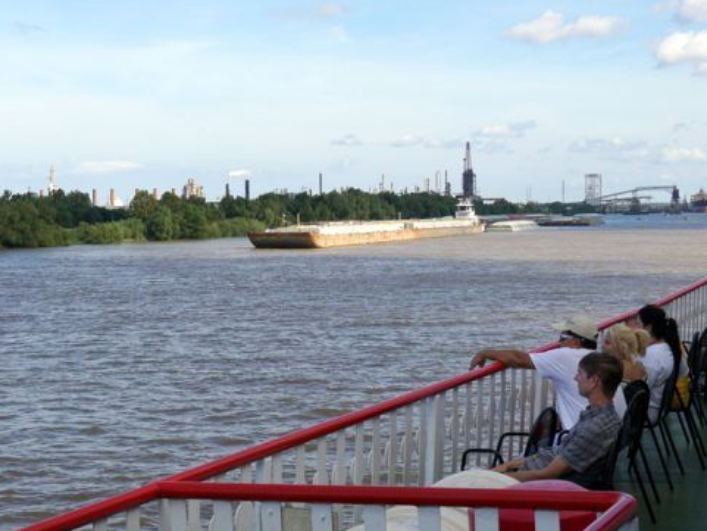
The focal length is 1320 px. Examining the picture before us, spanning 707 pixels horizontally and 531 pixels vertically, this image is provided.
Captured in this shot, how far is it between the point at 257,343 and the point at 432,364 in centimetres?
686

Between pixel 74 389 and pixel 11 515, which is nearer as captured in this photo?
pixel 11 515

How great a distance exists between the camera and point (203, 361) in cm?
2826

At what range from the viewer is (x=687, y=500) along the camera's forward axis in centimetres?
772

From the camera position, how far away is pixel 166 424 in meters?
19.5

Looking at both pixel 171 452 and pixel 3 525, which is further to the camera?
pixel 171 452

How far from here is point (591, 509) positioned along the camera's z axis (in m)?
3.61

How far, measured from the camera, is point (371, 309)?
142 feet

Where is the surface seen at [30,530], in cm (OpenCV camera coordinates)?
(-90, 74, 365)

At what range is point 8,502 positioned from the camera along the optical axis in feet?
47.1

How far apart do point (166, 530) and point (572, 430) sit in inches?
110

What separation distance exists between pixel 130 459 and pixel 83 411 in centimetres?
474

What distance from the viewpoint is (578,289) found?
51954mm

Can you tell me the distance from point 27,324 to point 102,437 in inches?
923

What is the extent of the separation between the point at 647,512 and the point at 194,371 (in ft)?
63.8

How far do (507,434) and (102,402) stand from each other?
15.7 m

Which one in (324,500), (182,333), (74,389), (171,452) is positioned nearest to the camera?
(324,500)

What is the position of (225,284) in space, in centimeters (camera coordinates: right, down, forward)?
(-621, 93, 6379)

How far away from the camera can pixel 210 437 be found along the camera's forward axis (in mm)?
18096

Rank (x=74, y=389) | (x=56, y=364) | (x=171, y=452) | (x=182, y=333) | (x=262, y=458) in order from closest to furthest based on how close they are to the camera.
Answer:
(x=262, y=458) → (x=171, y=452) → (x=74, y=389) → (x=56, y=364) → (x=182, y=333)

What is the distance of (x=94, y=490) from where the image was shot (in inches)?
582

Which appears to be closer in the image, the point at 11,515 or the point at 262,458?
the point at 262,458

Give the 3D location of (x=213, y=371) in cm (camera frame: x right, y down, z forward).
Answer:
(-280, 212, 2635)
